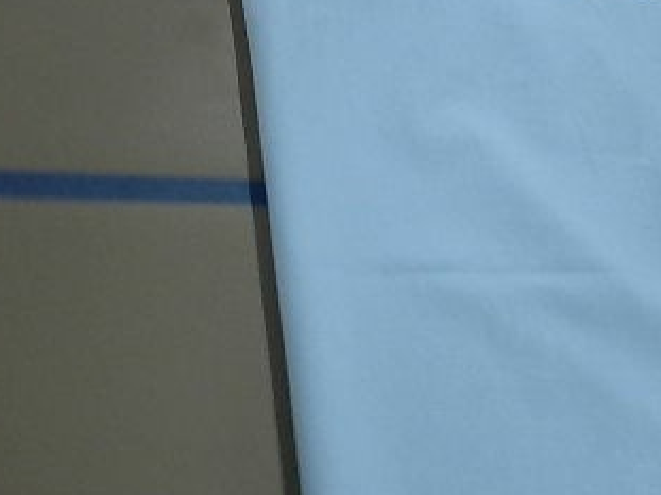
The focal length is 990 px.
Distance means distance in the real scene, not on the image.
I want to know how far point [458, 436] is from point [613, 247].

0.115 metres

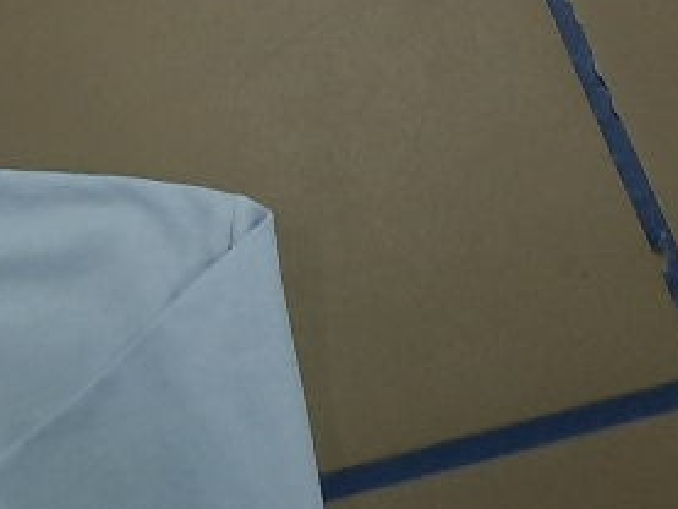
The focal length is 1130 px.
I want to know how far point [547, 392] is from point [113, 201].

0.182 metres

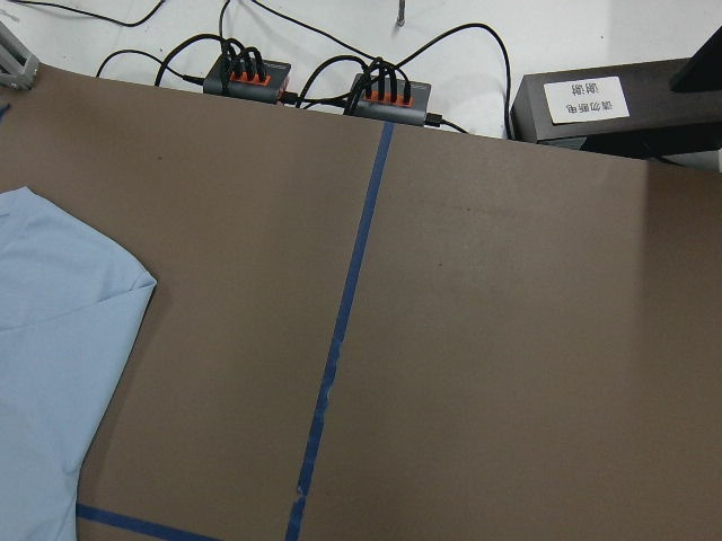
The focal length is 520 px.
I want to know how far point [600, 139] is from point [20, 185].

0.591 metres

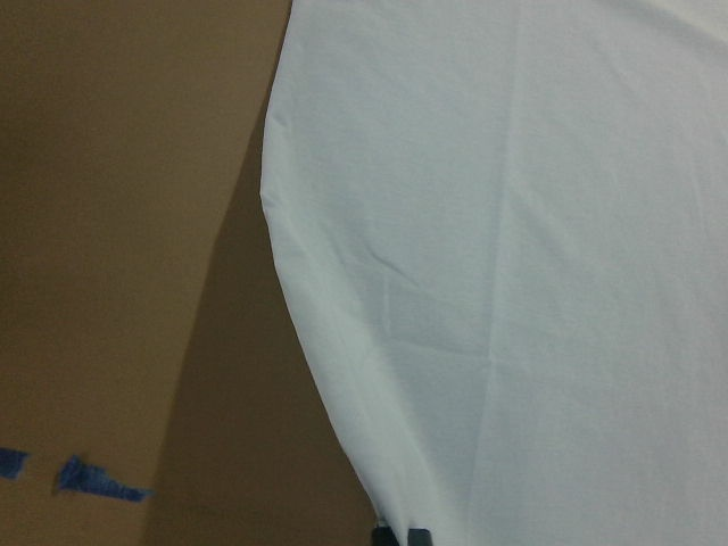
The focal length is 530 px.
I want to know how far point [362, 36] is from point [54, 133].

0.166 metres

